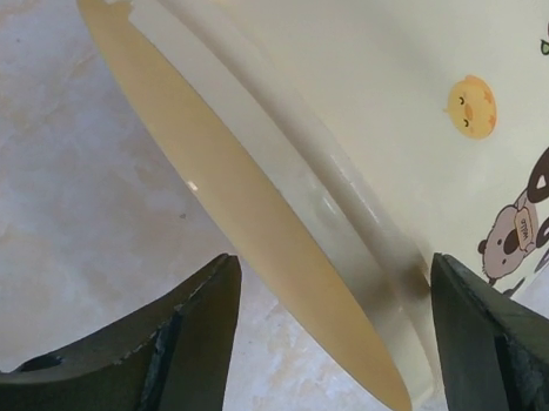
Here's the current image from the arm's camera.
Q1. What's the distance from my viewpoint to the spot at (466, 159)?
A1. 15.0 centimetres

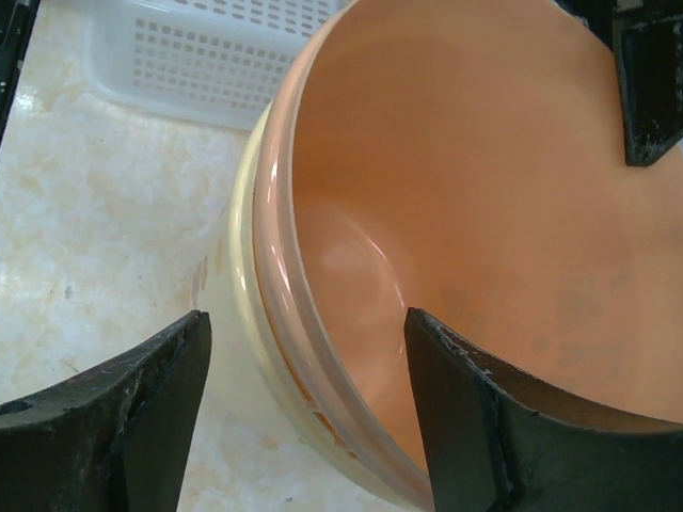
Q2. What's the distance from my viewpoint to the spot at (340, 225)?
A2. 31.8 centimetres

